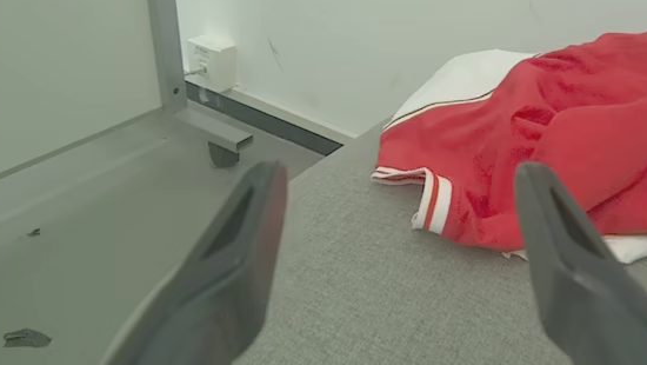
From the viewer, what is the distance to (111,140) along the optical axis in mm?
1141

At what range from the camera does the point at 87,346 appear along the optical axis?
697 millimetres

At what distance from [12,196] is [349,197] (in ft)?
2.612

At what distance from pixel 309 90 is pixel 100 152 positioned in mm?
415

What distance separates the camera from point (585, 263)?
7.9 centimetres

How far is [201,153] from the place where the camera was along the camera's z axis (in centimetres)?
110.4

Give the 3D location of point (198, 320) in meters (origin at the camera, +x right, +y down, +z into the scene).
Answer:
(-0.016, 0.018, 0.076)

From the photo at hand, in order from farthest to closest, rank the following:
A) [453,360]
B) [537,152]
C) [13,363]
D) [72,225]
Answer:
[72,225] > [13,363] > [537,152] > [453,360]

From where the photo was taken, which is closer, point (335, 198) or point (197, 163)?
point (335, 198)

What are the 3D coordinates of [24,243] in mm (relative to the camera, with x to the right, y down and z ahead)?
(-436, 88, 870)

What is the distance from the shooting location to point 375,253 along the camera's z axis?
0.329 metres

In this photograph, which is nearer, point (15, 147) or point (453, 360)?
point (453, 360)

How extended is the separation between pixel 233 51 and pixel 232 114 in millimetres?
124

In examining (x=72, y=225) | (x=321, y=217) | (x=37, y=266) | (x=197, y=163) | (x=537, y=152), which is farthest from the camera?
(x=197, y=163)

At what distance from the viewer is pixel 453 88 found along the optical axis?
45.0 cm

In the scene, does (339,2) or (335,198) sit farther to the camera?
(339,2)

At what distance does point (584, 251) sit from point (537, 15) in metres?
0.735

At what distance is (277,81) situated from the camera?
107.1 centimetres

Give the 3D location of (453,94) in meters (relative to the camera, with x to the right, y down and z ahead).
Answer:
(0.103, -0.070, 0.441)

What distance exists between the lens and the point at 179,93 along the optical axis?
3.449 ft

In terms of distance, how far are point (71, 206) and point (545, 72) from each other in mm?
807

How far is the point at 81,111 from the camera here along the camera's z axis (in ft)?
3.082

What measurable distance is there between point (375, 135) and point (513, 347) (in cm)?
23.4
